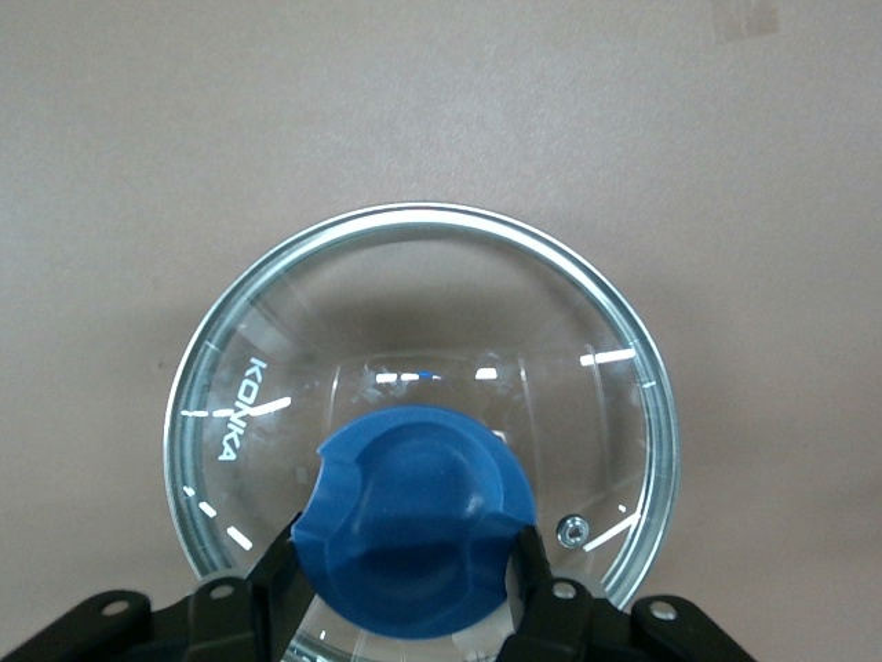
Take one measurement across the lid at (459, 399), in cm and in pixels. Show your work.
Actual size ≈ 16.5 cm
Opposite edges: (176, 379), (674, 415)
Apparent size = sqrt((674 - 176)^2 + (415 - 379)^2) = 499 px
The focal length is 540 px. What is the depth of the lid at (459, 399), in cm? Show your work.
Depth = focal length * actual size / apparent size = 540 * 16.5 / 499 = 17.9 cm
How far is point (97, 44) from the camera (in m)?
0.181
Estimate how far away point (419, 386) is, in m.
0.187
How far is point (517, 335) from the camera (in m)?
0.185
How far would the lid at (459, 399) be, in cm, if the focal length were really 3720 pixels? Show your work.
Depth = focal length * actual size / apparent size = 3720 * 16.5 / 499 = 123.0 cm
